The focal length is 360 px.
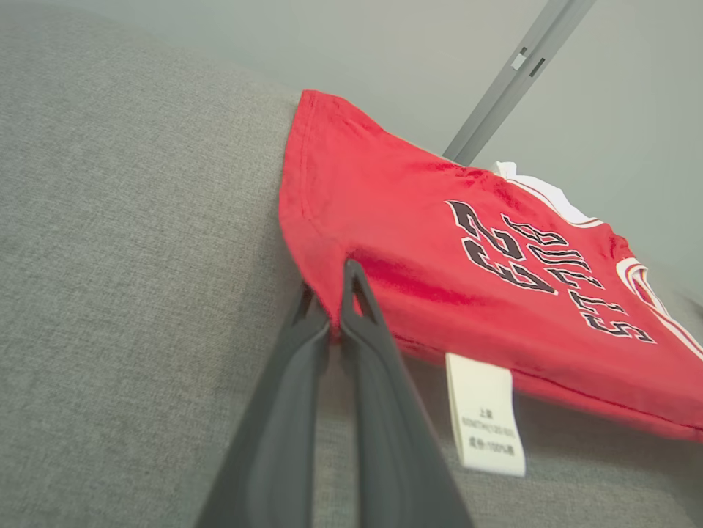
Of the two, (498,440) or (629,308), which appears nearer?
(498,440)

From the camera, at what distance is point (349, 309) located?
0.086m

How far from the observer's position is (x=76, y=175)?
175 millimetres

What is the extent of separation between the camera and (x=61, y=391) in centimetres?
11.9

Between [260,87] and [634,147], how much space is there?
81.6cm

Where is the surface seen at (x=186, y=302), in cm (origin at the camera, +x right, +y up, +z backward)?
(-7.6, -1.8, -16.0)

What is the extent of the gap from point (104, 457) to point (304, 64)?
688 millimetres

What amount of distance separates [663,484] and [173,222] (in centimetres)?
33.1

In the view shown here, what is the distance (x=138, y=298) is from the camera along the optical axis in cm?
15.1

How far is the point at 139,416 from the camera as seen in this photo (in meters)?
0.127

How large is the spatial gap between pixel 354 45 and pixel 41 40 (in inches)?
19.83

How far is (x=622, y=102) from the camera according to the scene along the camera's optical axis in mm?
714

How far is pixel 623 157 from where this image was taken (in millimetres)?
794

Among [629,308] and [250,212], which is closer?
[250,212]

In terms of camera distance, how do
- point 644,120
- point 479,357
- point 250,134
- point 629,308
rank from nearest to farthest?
point 479,357 → point 250,134 → point 629,308 → point 644,120

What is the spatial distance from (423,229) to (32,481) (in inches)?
9.17

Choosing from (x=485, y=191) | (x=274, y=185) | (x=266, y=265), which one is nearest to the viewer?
(x=266, y=265)

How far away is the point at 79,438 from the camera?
11.5cm

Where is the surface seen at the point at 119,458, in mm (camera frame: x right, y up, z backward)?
(-80, -68, -118)

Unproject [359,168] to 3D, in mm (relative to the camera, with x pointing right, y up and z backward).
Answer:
(6, 78, -292)

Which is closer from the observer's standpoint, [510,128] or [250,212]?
[250,212]

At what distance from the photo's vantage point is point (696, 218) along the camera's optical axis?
0.906 meters

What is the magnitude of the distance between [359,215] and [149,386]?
5.76 inches
